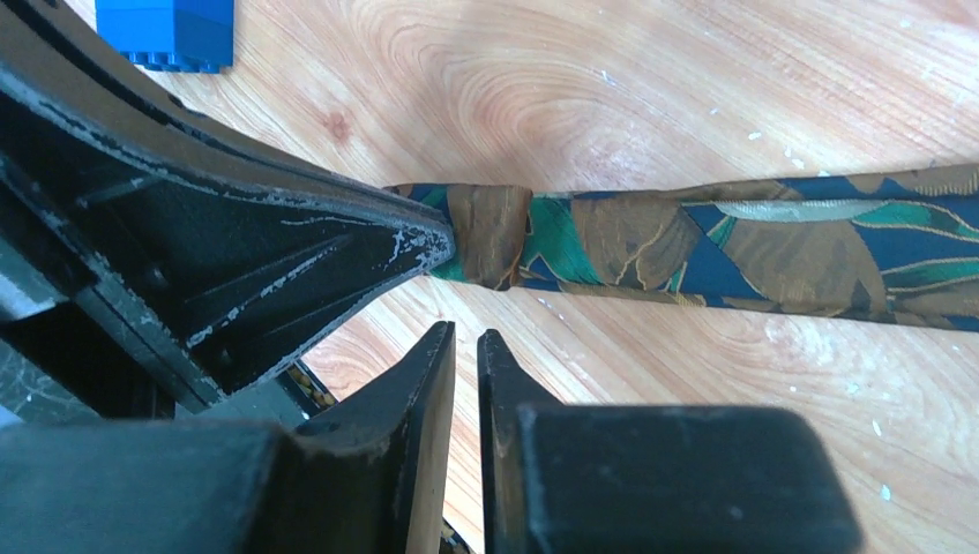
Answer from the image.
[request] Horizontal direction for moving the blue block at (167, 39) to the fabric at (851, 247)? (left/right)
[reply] right
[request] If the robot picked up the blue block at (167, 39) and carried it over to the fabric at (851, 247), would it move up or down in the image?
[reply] down
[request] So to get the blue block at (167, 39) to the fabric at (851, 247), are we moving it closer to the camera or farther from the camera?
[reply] closer
